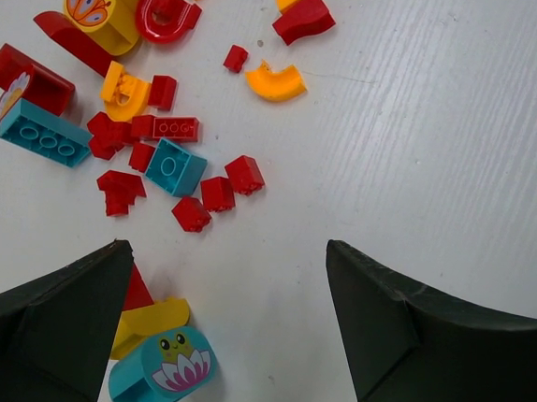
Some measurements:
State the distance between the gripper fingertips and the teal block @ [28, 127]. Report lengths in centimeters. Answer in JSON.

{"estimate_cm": 22.4}

